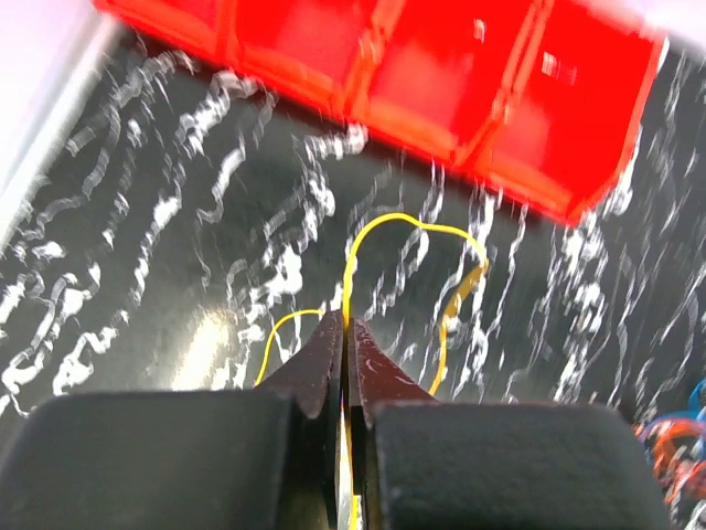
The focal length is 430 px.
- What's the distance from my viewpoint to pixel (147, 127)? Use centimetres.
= 39.5
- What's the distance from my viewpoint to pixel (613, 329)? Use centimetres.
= 43.4
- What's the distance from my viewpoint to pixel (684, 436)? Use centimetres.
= 43.1
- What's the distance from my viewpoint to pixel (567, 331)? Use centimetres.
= 42.7
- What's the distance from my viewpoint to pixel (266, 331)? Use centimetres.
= 39.0
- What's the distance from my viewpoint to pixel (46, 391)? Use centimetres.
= 36.1
